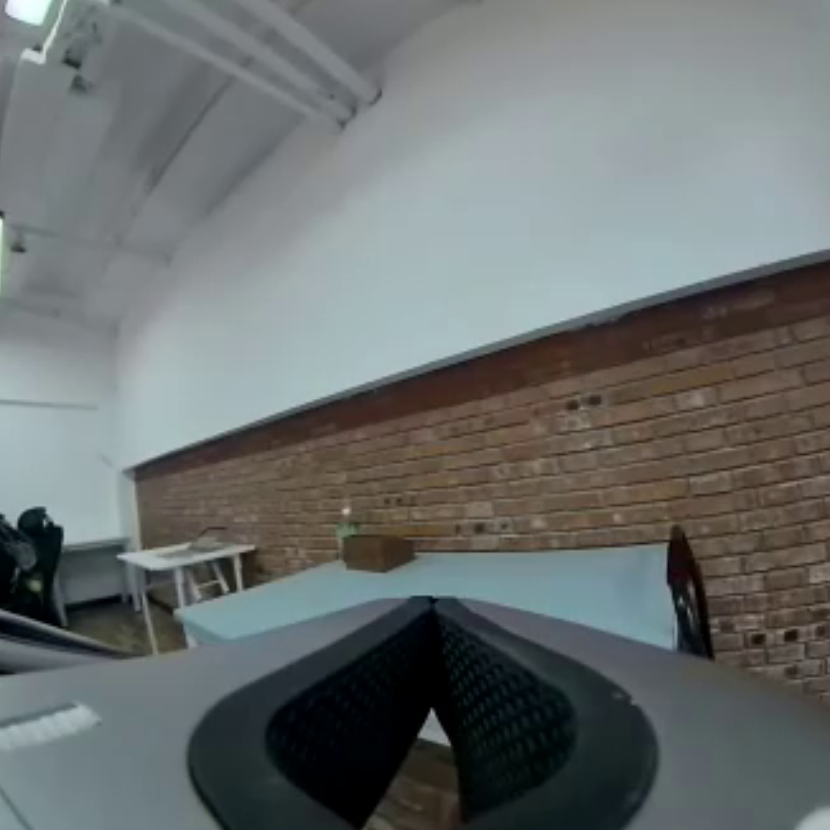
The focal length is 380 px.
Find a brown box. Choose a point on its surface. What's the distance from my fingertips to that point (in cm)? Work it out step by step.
Where the fingertips would meet: pixel (409, 595), depth ≈ 10.7 cm
Brown box: pixel (372, 553), depth ≈ 120.9 cm
Forward = object depth − fingertip depth = 120.9 − 10.7 = 110.2 cm
Right of the fingertips ≈ -19.1 cm
Down from the fingertips ≈ 40.3 cm
Straight-line distance = √(forward² + right² + down²) = √(110.2² + (-19.1)² + 40.3²) = 118.9 cm
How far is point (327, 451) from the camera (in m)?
1.73
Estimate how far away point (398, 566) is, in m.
1.23
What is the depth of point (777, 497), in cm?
79.8
